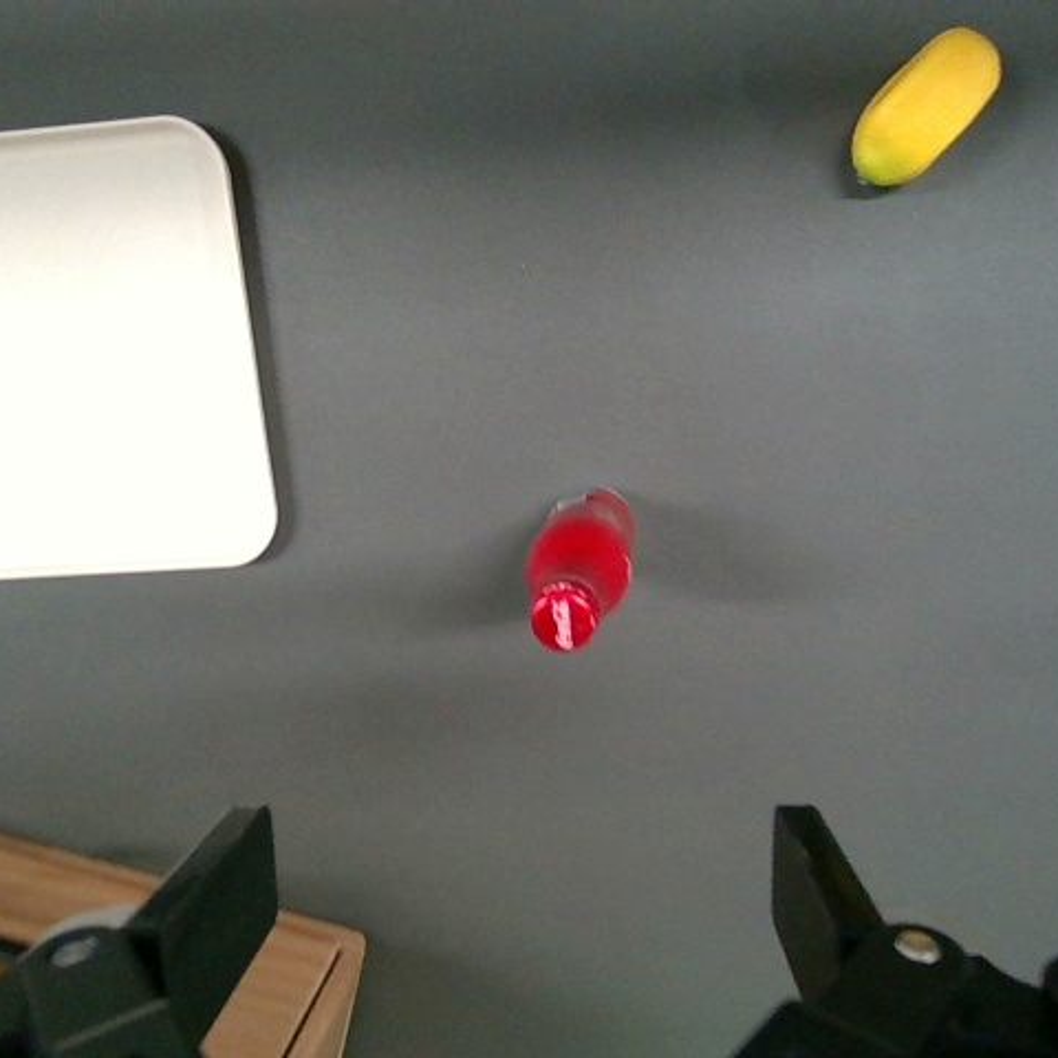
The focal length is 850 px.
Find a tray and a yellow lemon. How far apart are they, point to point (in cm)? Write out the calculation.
Tray: pixel (51, 353), depth ≈ 52.4 cm
Yellow lemon: pixel (926, 102), depth ≈ 42.2 cm
Gap in the image plane ≈ 51.2 cm
Depth gap = 52.4 − 42.2 = 10.2 cm
Straight-line distance = √(gap in the image plane² + depth gap²) = √(51.2² + 10.2²) = 52.2 cm
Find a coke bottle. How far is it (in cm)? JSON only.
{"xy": [580, 571], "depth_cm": 37.5}
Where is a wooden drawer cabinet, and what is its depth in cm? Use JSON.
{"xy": [18, 878], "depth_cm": 56.0}
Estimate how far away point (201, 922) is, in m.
0.113
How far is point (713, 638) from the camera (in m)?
0.537
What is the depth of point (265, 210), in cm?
49.9
